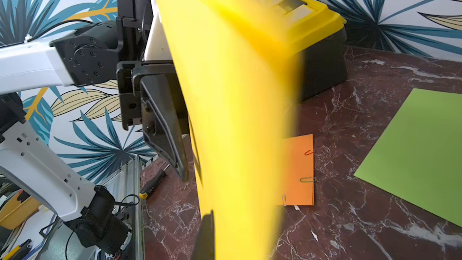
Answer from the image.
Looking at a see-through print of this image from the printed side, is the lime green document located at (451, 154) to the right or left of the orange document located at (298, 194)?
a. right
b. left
a. right
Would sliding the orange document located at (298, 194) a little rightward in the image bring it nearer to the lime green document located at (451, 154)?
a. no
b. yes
b. yes
